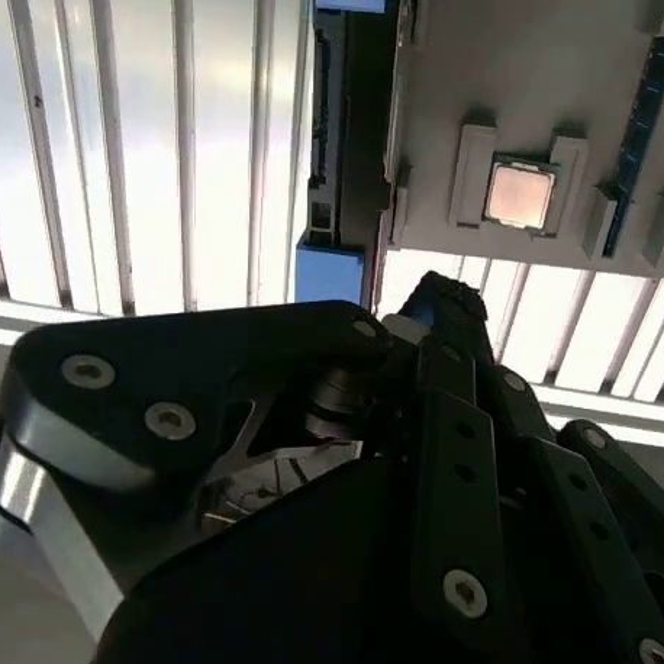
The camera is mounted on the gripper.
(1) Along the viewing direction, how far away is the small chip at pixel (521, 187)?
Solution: around 0.302 m
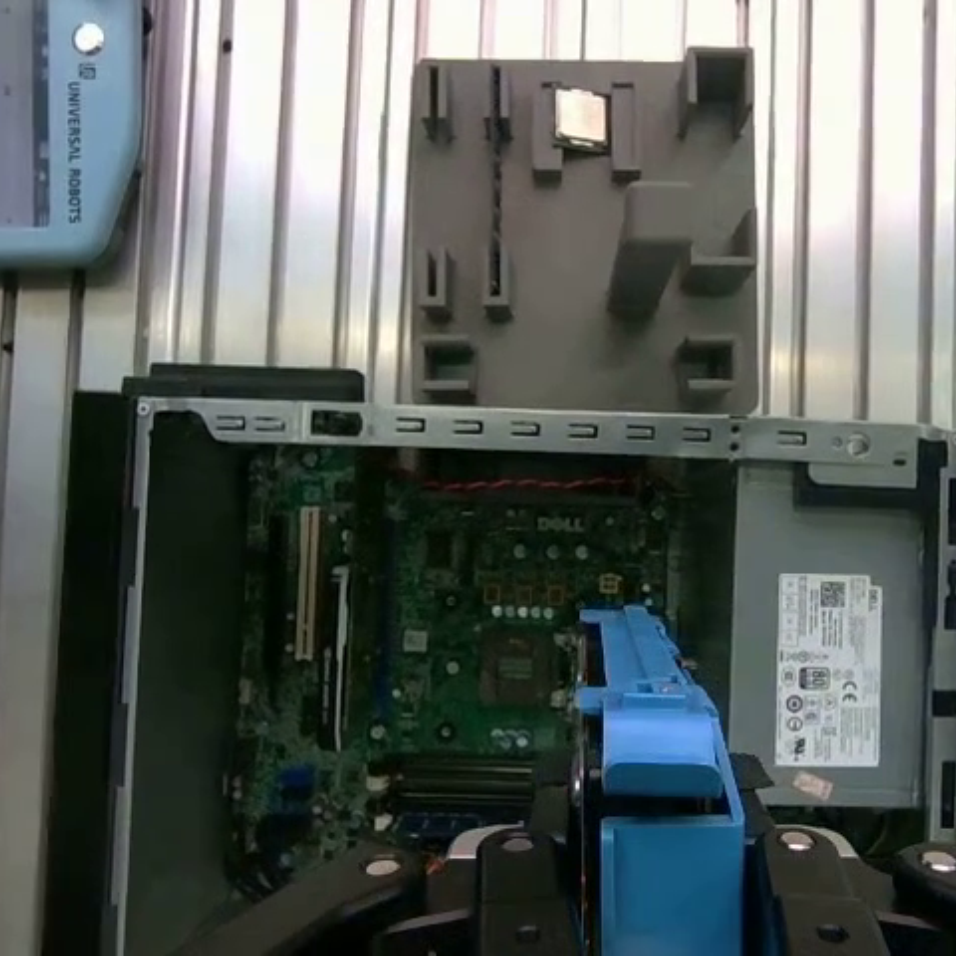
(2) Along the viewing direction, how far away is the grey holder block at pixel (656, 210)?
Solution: around 0.336 m
